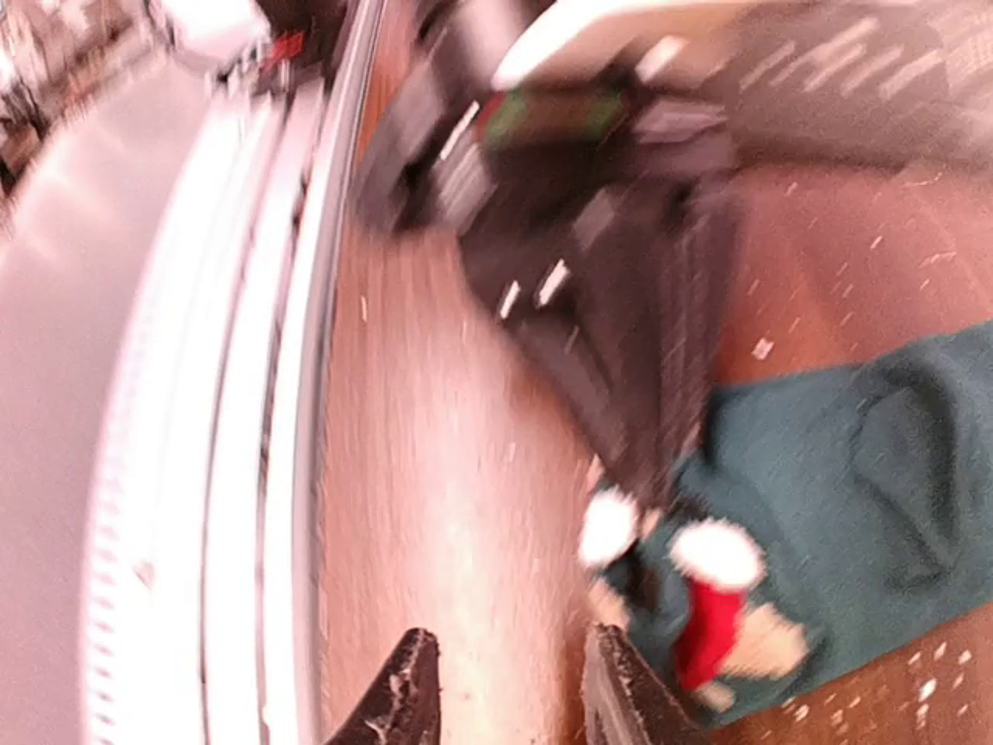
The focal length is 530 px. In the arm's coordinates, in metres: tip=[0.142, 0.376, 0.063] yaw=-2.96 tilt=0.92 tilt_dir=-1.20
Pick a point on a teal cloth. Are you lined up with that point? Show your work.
Teal cloth: at (854, 469)
Where the gripper would land if it went straight down: (555, 643)
Offset right in the image ≈ 0.090 m
Offset up in the image ≈ 0.037 m
Image right, in the arm's axes = (cos(yaw), sin(yaw)) = (cos(-2.96), sin(-2.96)) = (-0.984, -0.181)
Image up, in the arm's axes = (-sin(yaw), cos(yaw)) = (0.181, -0.984)
Move = offset right * image right + offset up * image up = 0.090 * (-0.984, -0.181) + 0.037 * (0.181, -0.984) = (-0.082, -0.053) m
Goal = tip + move = (0.142, 0.376) + (-0.082, -0.053) = (0.060, 0.323) m
Length of the move = sqrt((-0.082)^2 + (-0.053)^2) = 0.098 m
Lined up (within 0.02 m)? 0.098 >= 0.02, so no
